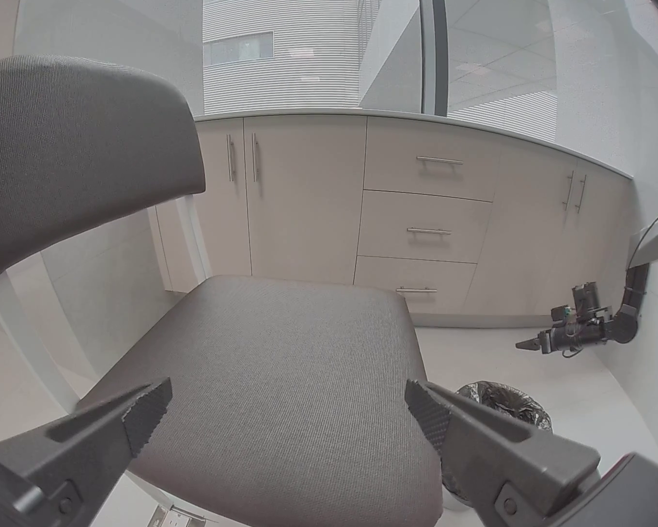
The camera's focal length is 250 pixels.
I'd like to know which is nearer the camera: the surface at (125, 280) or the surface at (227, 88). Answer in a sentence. The surface at (125, 280) is nearer.
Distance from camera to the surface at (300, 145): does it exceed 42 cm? yes
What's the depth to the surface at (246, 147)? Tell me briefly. Somewhere near 70.4 cm.
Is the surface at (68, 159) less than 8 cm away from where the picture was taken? no
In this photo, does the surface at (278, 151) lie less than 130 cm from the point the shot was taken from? yes
